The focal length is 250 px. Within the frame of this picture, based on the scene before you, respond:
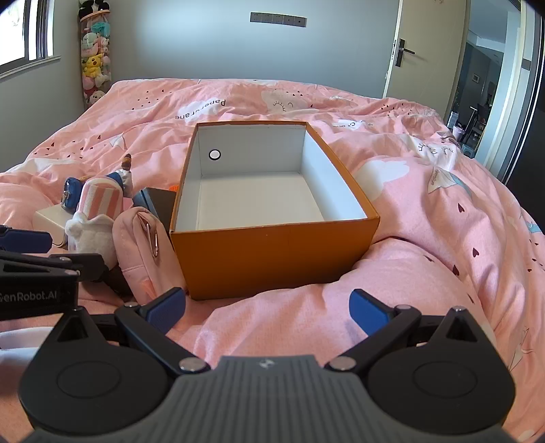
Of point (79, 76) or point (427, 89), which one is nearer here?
point (79, 76)

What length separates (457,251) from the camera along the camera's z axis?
0.275 m

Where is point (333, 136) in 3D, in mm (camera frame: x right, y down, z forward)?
(145, -206, 527)

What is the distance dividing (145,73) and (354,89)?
68.25 inches

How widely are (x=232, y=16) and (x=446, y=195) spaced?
1.988m

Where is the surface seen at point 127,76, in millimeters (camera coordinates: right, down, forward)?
(-1165, -1278, 1615)

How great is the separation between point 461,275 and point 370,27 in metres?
2.140

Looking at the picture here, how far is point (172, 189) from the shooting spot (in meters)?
0.399

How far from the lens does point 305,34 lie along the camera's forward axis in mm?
1541

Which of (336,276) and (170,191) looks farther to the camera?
(170,191)

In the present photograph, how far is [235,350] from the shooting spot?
172 millimetres

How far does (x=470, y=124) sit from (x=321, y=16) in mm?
3459

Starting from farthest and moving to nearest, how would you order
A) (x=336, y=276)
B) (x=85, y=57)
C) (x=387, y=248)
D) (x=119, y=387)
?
(x=85, y=57)
(x=336, y=276)
(x=387, y=248)
(x=119, y=387)

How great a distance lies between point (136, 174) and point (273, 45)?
179.1cm

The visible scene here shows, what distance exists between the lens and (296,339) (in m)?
0.171

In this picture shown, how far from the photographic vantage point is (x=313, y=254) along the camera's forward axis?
0.875ft

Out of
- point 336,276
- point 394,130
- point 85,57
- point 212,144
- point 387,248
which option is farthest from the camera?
point 85,57

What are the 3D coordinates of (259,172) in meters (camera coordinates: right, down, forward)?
(-0.016, -0.119, 0.519)

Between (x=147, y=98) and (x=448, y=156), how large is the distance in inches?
44.45

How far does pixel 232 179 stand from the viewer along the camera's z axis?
49.7 cm

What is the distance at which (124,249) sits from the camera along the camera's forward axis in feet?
0.776

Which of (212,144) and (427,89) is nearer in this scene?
(212,144)

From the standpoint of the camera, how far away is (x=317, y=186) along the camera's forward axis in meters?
0.439
